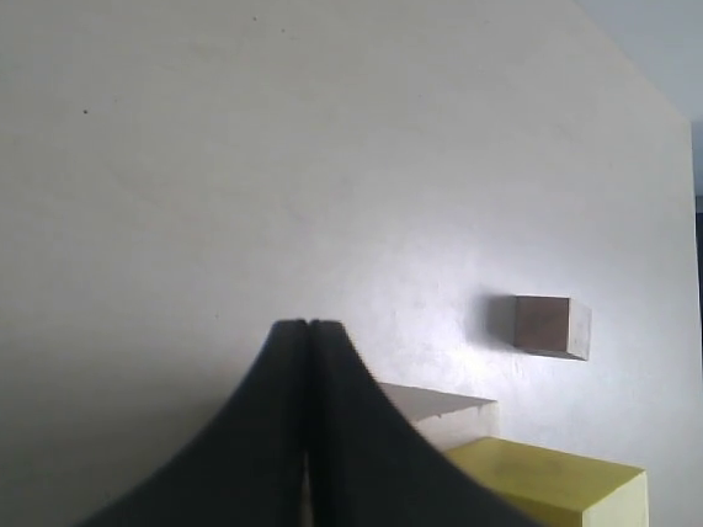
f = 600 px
A straight line from the yellow cube near (562,489) to the small wood cube near (553,324) would be 27 centimetres long.
Of the two, the yellow cube near (562,489) and the small wood cube near (553,324), the one nearest the camera is the yellow cube.
The breadth of the small wood cube near (553,324) is about 6 centimetres.
